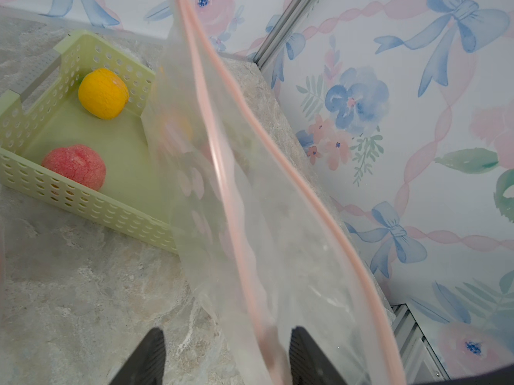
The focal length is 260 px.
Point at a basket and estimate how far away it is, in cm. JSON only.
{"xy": [20, 133], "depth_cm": 28.4}
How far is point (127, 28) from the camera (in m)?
0.524
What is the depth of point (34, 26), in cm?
40.1
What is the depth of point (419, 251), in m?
0.565
